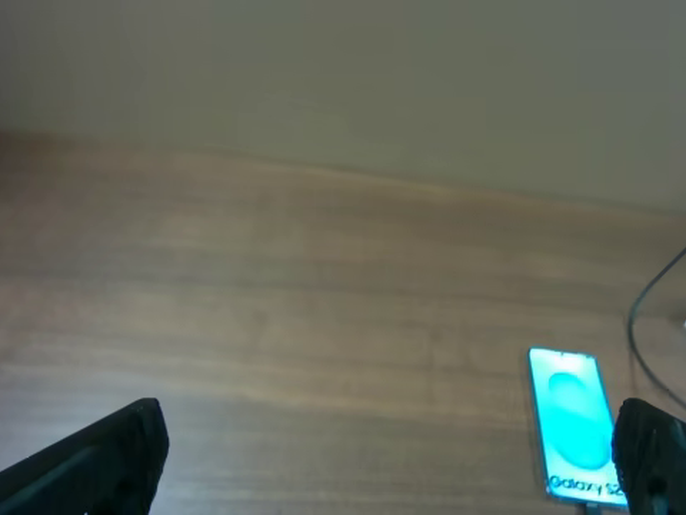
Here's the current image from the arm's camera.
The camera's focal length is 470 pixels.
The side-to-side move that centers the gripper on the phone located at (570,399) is 6.4 in to the right.
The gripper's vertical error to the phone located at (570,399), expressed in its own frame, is 9.0 in down.
